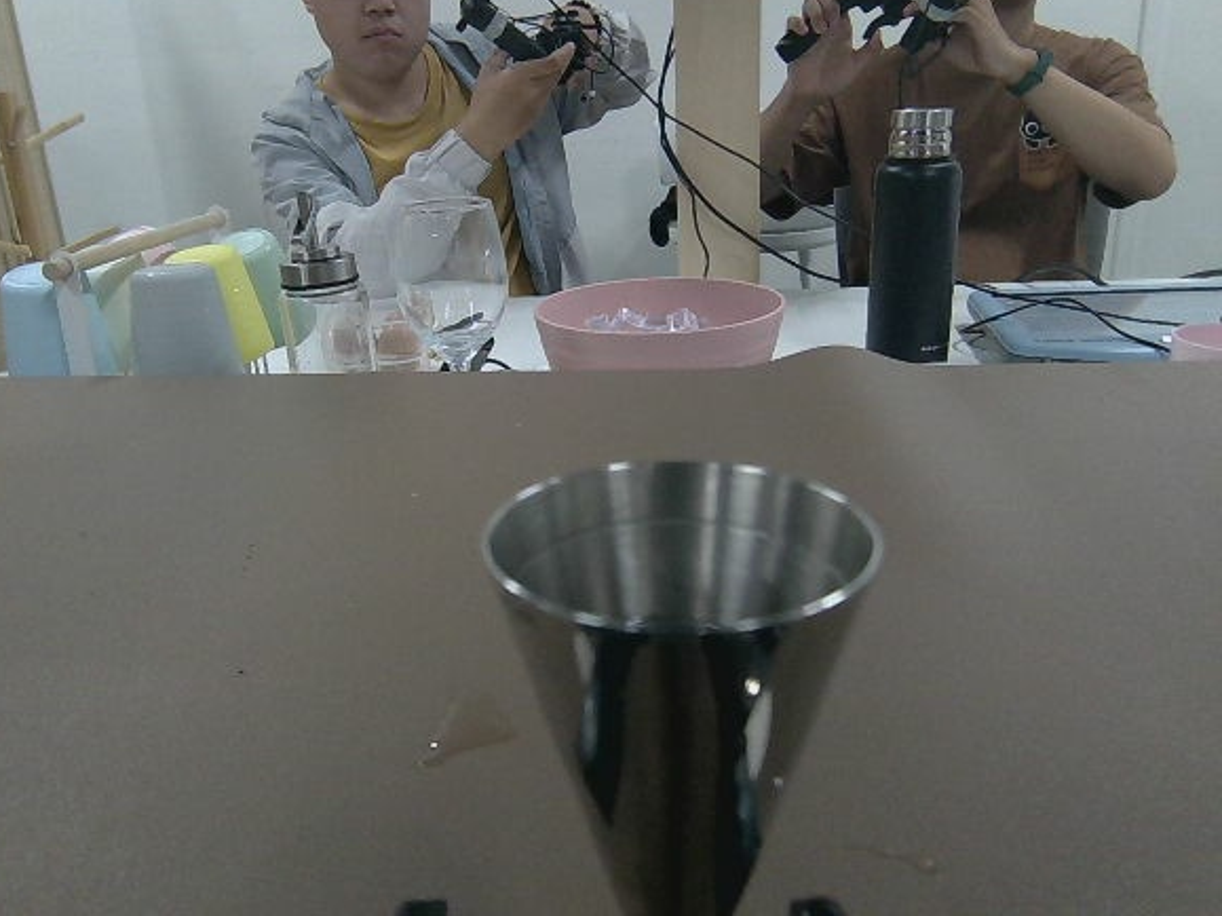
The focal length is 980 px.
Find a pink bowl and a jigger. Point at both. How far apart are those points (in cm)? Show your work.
Pink bowl: at (727, 304), depth ≈ 82.2 cm
Jigger: at (680, 594), depth ≈ 14.1 cm
Difference in the image plane ≈ 17.6 cm
Depth difference = 82.2 - 14.1 = 68.1 cm
Total distance = √(difference in the image plane² + depth difference²) = √(17.6² + 68.1²) = 70.3 cm
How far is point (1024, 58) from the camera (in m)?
1.310
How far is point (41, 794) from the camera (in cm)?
25.4
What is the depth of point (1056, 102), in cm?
133.3
